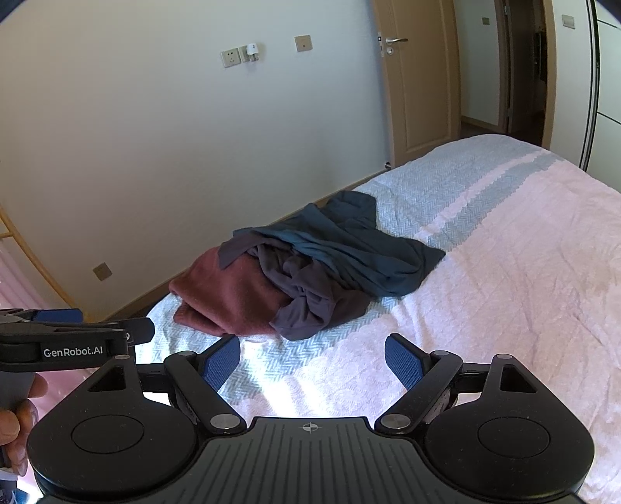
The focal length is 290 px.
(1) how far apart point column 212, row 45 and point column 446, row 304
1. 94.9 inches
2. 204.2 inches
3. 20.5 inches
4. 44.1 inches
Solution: 4
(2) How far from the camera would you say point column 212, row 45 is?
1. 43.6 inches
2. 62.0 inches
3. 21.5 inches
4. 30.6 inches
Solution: 4
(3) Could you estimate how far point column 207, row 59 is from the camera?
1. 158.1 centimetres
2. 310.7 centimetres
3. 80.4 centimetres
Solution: 3
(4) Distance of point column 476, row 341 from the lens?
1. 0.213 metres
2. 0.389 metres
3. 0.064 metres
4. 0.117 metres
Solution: 2
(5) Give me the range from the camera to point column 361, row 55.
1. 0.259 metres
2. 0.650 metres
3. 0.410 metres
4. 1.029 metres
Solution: 4
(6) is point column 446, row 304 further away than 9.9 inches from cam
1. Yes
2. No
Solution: 1
